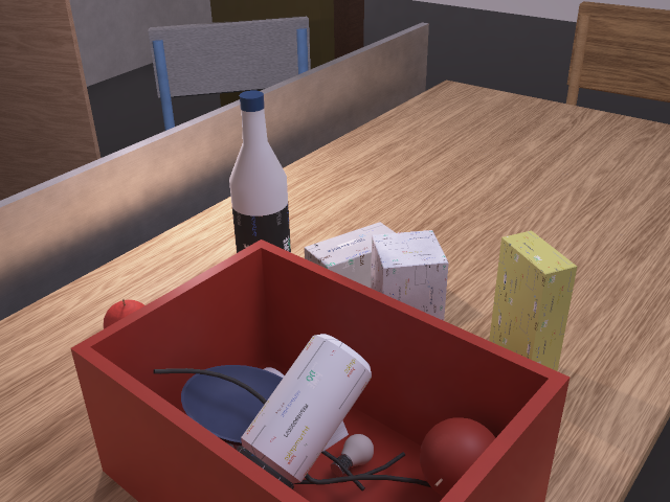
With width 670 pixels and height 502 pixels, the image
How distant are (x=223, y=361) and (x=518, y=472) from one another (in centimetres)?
37.4

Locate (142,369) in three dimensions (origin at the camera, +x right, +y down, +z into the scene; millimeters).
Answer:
(-201, 125, 755)

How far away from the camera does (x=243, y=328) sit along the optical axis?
0.86 metres

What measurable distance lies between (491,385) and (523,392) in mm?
33

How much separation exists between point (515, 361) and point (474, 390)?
64 mm

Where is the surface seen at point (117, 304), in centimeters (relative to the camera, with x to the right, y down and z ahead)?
(-28.4, 7.0, 93.9)

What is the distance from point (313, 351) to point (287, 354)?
0.896 ft

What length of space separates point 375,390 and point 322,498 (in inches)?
5.23

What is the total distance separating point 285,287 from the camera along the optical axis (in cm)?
84.2

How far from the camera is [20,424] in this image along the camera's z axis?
32.94 inches

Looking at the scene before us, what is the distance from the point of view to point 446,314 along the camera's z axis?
1.01m

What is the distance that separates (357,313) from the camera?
30.59 inches

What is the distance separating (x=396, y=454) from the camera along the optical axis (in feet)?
2.60

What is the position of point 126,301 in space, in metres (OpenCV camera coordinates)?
(-0.274, 0.067, 0.944)

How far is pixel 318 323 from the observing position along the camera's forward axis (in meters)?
0.83

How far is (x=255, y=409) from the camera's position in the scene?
29.27 inches

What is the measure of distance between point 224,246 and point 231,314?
13.74 inches

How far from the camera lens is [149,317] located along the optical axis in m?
0.74
